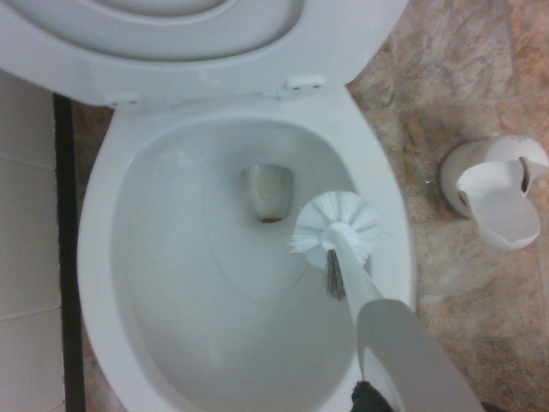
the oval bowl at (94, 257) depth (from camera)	55.5 cm
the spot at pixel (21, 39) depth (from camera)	41.1 cm
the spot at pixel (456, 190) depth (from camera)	80.9 cm
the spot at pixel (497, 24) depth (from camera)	88.2 cm
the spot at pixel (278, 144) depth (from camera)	67.3 cm
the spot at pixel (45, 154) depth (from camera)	86.5 cm
